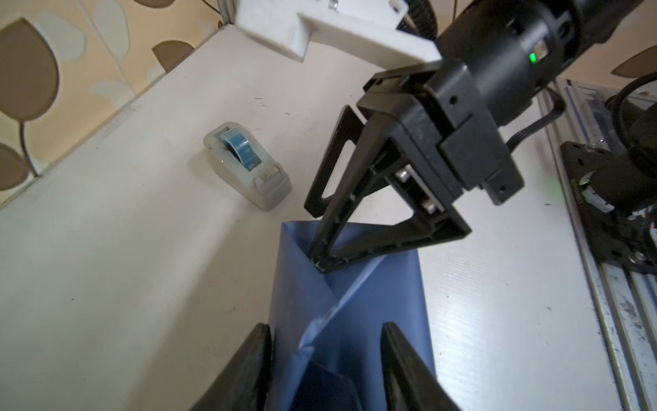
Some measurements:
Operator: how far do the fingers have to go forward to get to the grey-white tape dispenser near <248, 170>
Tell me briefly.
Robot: Still 0.21 m.
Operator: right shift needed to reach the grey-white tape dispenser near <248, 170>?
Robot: No.
